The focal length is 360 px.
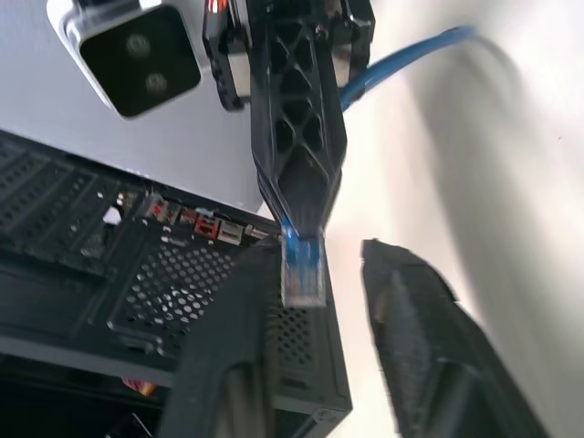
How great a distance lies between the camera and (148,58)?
0.456ft

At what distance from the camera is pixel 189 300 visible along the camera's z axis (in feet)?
0.81

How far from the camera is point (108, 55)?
13.0 centimetres

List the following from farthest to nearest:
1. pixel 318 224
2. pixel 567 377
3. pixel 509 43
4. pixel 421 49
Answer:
pixel 509 43 > pixel 421 49 > pixel 567 377 > pixel 318 224

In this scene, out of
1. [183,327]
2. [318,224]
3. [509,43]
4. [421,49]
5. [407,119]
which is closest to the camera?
[318,224]

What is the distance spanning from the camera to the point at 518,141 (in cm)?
16.8

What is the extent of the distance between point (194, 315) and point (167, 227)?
0.09 m

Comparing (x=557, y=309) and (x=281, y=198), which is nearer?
(x=281, y=198)

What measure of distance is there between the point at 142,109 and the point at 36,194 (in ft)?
0.58

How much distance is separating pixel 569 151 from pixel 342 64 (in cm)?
9.7

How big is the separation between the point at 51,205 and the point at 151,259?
87 millimetres

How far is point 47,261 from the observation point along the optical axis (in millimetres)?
229

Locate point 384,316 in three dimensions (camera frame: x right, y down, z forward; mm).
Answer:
(23, 23, 89)

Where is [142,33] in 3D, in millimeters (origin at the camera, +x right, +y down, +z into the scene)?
(-55, -70, 132)

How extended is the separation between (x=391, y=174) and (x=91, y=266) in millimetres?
224

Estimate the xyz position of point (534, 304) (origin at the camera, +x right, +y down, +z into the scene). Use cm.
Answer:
(9.3, 3.2, 13.7)

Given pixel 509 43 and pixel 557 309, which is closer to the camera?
pixel 557 309

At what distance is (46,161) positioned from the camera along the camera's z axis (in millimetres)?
303

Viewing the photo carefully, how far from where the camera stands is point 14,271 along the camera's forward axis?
0.21 m

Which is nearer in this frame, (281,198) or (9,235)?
(281,198)

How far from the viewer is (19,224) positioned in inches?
9.59

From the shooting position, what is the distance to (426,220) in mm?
217

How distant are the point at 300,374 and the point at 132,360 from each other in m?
0.10
